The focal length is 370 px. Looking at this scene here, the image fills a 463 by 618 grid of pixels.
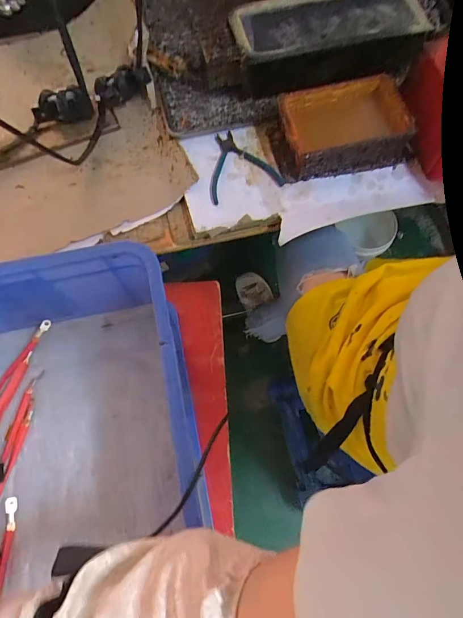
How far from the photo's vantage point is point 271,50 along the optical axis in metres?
0.643

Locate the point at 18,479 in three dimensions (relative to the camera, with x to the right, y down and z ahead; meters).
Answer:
(-0.318, 0.254, 0.554)

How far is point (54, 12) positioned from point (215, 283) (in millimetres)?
680

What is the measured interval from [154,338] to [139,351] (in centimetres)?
3.2

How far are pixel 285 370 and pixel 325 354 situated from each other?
2.564 feet

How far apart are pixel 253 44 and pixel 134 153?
284mm

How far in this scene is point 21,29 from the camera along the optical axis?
2.775 feet

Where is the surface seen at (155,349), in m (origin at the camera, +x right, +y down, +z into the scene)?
(-0.127, 0.067, 0.620)

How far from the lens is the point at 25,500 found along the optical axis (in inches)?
21.45

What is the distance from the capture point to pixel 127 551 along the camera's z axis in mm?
354

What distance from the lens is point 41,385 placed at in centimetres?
60.1

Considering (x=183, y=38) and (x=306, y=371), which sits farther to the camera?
(x=183, y=38)

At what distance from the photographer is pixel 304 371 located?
58.2 centimetres

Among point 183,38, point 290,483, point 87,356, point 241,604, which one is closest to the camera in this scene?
point 241,604

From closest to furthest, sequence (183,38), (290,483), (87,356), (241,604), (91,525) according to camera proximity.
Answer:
(241,604) < (91,525) < (87,356) < (183,38) < (290,483)

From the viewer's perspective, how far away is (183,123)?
709 millimetres

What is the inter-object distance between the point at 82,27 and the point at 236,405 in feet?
3.640

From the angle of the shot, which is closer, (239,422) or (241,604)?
(241,604)

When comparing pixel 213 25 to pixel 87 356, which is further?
pixel 213 25

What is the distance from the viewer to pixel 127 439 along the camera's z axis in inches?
22.44

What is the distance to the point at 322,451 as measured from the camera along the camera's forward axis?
1.653 ft

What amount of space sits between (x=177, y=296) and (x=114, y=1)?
640 mm

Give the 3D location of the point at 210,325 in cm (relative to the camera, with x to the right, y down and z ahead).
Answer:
(-3.7, 2.8, 64.9)
